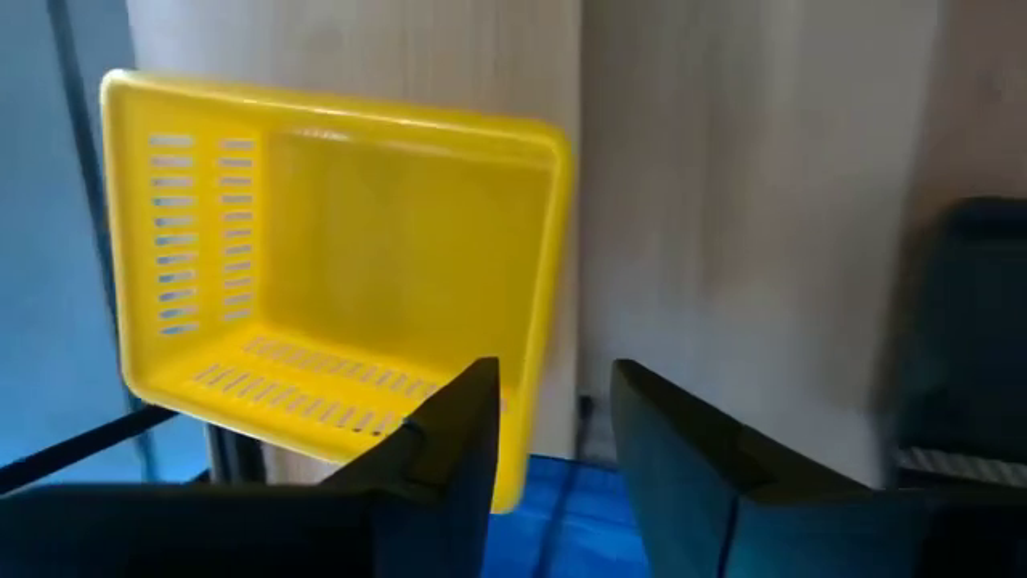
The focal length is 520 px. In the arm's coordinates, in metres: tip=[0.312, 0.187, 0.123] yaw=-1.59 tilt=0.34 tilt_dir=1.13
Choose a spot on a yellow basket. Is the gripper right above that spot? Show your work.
Yellow basket: pixel (329, 289)
Spot straight below the gripper: (632, 276)
Error right in the image: about -0.125 m
Error up in the image: about -0.003 m
Image right, in the arm's axes = (cos(yaw), sin(yaw)) = (cos(-1.59), sin(-1.59)) = (-0.019, -1.000)
Image up, in the arm's axes = (-sin(yaw), cos(yaw)) = (1.000, -0.019)
Move = error right * image right + error up * image up = -0.125 * (-0.019, -1.000) + (-0.003) * (1.000, -0.019) = (-0.001, 0.125) m
New position = tip + move = (0.312, 0.187) + (-0.001, 0.125) = (0.311, 0.312) m
Length of the move = sqrt((-0.001)^2 + 0.125^2) = 0.125 m
Lined up (within 0.02 m)? 0.125 >= 0.02, so no
